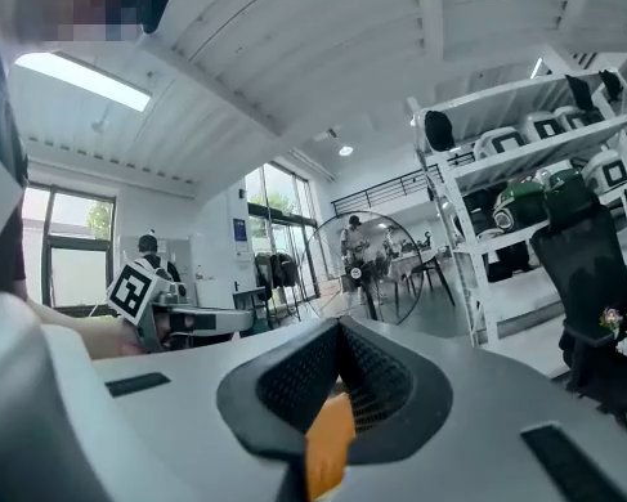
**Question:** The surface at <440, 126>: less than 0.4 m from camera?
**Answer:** no

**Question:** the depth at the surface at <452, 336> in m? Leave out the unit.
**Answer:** 1.35

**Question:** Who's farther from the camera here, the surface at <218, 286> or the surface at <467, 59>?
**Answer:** surface at <218, 286>

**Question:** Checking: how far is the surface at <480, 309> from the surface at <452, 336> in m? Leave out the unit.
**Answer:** 0.63

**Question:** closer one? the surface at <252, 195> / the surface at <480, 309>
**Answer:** surface at <480, 309>

